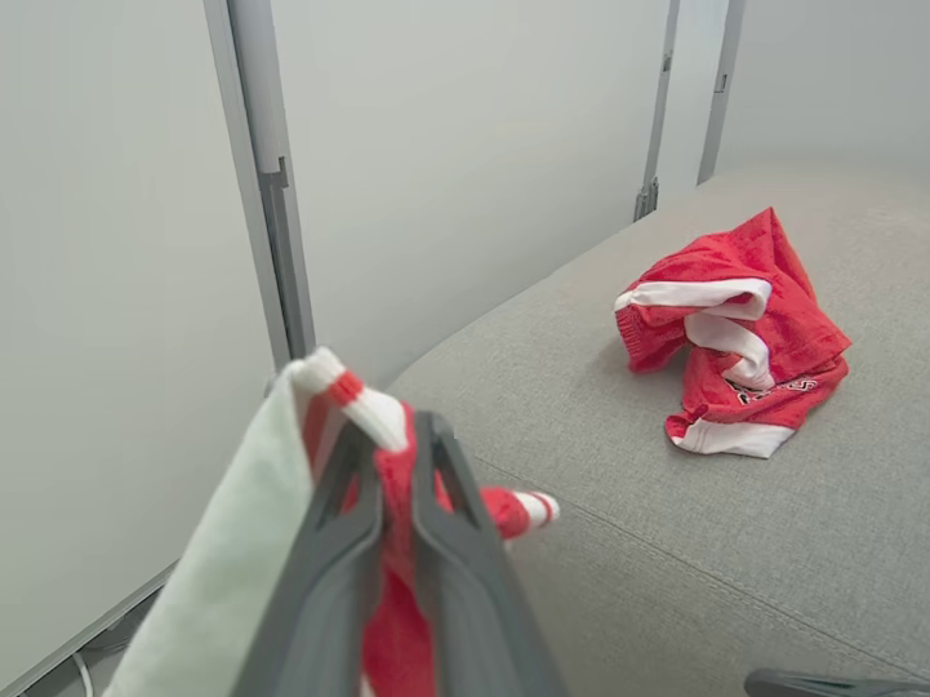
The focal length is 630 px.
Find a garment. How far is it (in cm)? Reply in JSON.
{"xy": [719, 300], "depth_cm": 44.9}
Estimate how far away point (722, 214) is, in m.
0.873
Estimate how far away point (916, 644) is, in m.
0.338
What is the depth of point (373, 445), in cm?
8.8
